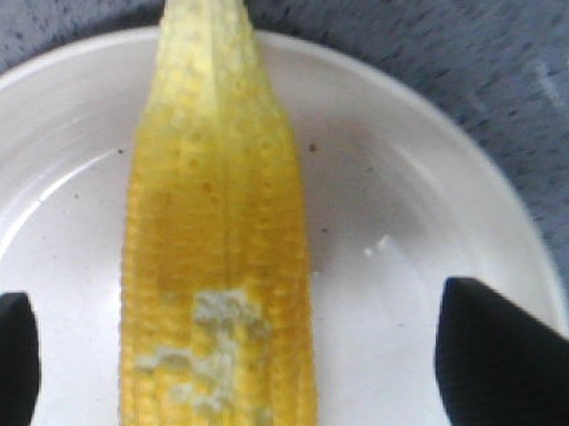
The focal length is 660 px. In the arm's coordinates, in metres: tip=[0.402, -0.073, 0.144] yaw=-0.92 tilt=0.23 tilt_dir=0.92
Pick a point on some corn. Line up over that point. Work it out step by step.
Corn: at (217, 360)
Where the gripper would land: (243, 280)
Gap right in the image ≈ -0.005 m
Gap up in the image ≈ -0.019 m
Image right, in the arm's axes = (cos(yaw), sin(yaw)) = (cos(-0.92), sin(-0.92)) = (0.606, -0.796)
Image up, in the arm's axes = (-sin(yaw), cos(yaw)) = (0.796, 0.606)
Move = gap right * image right + gap up * image up = -0.005 * (0.606, -0.796) + (-0.019) * (0.796, 0.606) = (-0.018, -0.008) m
Goal = tip + move = (0.402, -0.073) + (-0.018, -0.008) = (0.384, -0.081) m
Distance to move = sqrt((-0.018)^2 + (-0.008)^2) = 0.01970 m
Lined up before moving (within 0.02 m)? 0.01970 < 0.02, so yes
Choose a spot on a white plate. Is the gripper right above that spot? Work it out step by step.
White plate: at (4, 203)
Where the gripper would land: (243, 280)
Gap right in the image ≈ -0.069 m
Gap up in the image ≈ 0.006 m
Image right, in the arm's axes = (cos(yaw), sin(yaw)) = (cos(-0.92), sin(-0.92)) = (0.606, -0.796)
Image up, in the arm's axes = (-sin(yaw), cos(yaw)) = (0.796, 0.606)
Move = gap right * image right + gap up * image up = -0.069 * (0.606, -0.796) + 0.006 * (0.796, 0.606) = (-0.037, 0.059) m
Goal = tip + move = (0.402, -0.073) + (-0.037, 0.059) = (0.365, -0.014) m
Distance to move = sqrt((-0.037)^2 + 0.059^2) = 0.070 m
Lined up (within 0.02 m)? 0.070 >= 0.02, so no
